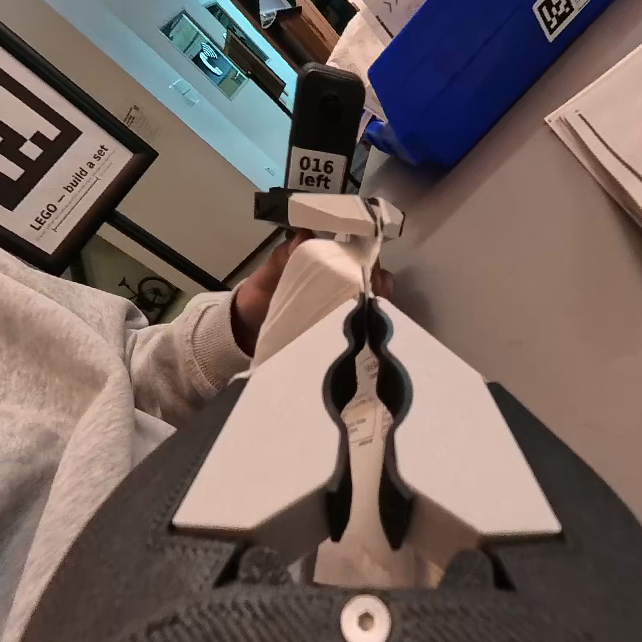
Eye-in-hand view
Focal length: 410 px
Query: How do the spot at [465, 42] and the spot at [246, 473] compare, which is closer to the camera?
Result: spot at [246, 473]
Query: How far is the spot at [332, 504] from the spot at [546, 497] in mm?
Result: 36
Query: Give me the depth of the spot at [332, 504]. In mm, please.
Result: 70
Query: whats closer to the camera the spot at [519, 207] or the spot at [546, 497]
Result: spot at [546, 497]
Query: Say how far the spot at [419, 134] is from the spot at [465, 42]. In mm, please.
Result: 65
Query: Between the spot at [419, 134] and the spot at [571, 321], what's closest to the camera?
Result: spot at [571, 321]
